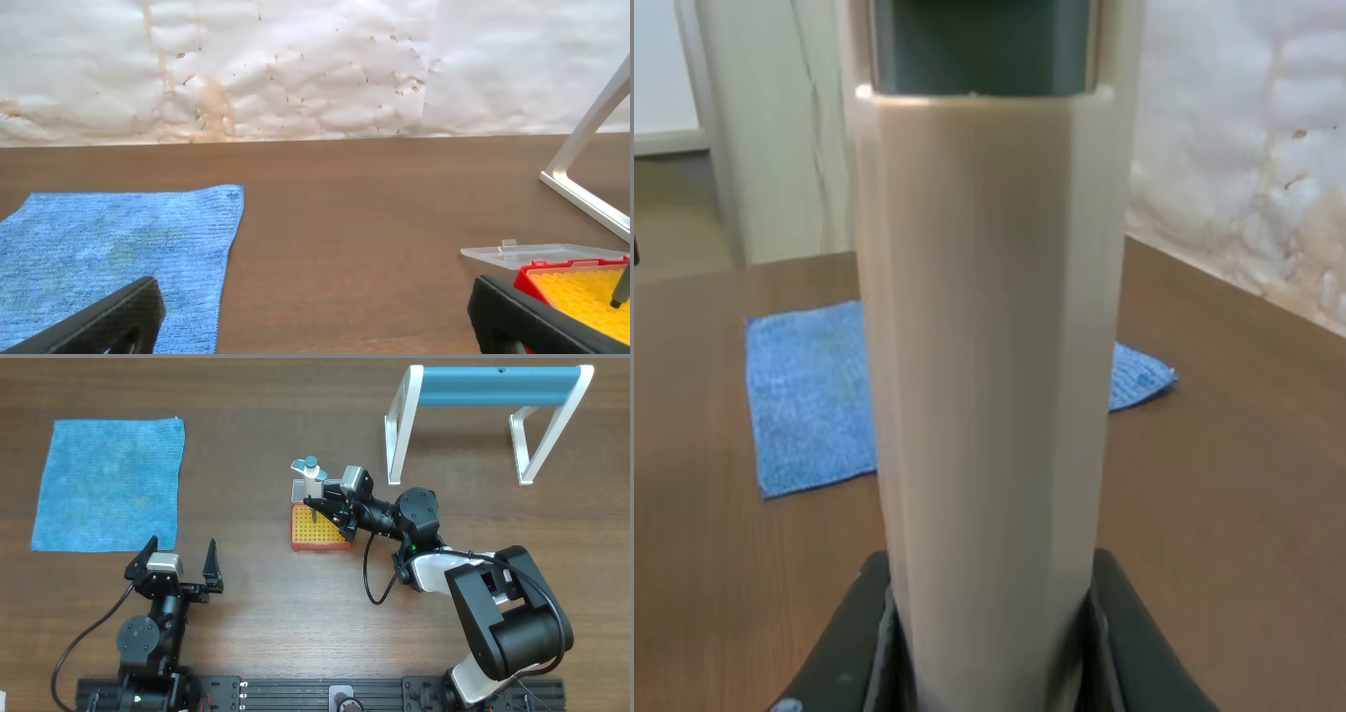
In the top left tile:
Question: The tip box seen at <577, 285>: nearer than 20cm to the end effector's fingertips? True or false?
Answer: false

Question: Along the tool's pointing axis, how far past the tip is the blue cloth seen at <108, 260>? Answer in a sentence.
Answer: Ignoring sideways offset, the blue cloth seen at <108, 260> is ahead of the fingertips along the tool axis by 17.5cm.

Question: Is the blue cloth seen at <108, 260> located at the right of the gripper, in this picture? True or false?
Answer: false

